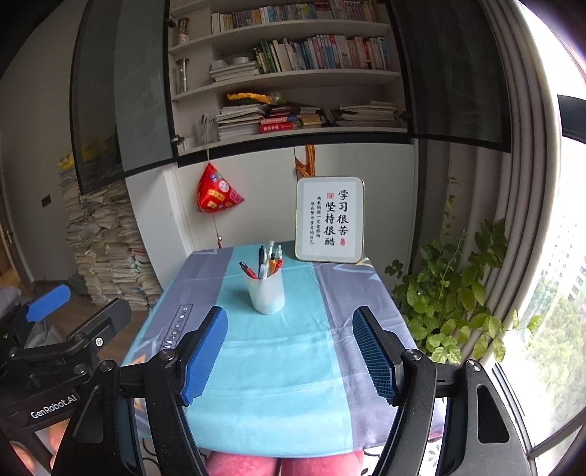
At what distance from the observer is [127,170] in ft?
1.778

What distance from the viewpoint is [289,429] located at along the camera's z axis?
24.1 centimetres

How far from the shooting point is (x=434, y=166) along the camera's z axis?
2.564 feet

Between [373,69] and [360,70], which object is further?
[373,69]

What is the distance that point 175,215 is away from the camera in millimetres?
886

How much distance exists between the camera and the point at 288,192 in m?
0.896

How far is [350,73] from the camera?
698mm

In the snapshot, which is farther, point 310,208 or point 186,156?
point 186,156

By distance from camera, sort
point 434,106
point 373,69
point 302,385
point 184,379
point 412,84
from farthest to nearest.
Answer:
point 373,69, point 412,84, point 434,106, point 302,385, point 184,379

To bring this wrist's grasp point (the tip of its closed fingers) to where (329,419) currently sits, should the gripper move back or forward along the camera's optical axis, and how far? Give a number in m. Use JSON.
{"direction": "forward", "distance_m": 0.121}

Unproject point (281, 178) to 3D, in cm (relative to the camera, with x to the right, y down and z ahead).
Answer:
(-4.0, -28.9, 87.0)

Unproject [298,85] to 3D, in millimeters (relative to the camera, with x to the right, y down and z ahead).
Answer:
(34, -789, 868)

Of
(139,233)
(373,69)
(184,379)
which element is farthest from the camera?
(139,233)

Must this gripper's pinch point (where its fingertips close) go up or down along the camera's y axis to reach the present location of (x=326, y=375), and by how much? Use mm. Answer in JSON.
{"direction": "down", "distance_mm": 163}

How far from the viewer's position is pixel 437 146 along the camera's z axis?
735 mm

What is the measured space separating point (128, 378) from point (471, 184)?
0.901 meters

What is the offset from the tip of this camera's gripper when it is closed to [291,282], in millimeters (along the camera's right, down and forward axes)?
(0, 43, 432)

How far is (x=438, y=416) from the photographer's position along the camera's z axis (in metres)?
0.205

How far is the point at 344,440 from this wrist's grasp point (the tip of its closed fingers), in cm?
24.3

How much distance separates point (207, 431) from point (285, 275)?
16.60 inches

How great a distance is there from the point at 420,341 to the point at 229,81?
3.962 feet

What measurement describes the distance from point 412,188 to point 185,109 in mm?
1087

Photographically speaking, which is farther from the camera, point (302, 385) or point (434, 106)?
point (434, 106)

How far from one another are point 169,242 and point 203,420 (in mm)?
857

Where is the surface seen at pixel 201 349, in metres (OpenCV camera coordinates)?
(-0.037, 0.041, 0.082)

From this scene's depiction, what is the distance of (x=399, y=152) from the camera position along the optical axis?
805mm

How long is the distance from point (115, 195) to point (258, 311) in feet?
3.368
